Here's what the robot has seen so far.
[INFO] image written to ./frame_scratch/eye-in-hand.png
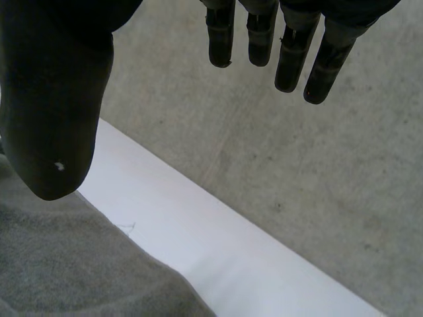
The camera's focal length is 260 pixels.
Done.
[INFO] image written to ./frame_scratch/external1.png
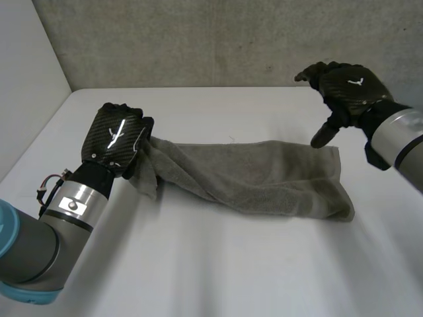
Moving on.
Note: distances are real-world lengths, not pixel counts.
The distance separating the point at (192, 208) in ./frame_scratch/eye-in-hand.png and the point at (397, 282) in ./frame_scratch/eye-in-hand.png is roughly 45.9 centimeters.
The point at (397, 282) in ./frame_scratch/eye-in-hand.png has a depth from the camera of 53.1 centimeters.
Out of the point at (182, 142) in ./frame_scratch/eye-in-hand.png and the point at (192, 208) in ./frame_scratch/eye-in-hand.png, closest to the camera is the point at (192, 208) in ./frame_scratch/eye-in-hand.png.
